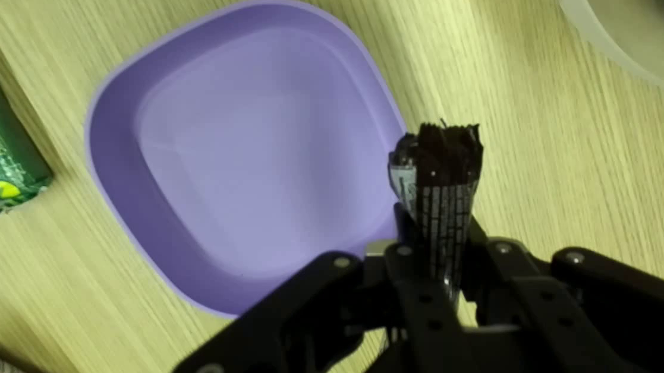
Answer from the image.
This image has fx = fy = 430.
- distance the purple plate at (246, 166) to the dark wrapped bar at (443, 195) (inches): 7.1
- depth of the purple plate at (246, 166) (inches): 11.4
- camera-to-dark wrapped bar at (443, 195) distance (inches): 5.4
- depth of pixel (327, 225) (inches): 11.9
- lens-to-pixel (88, 141) distance (inches): 10.1
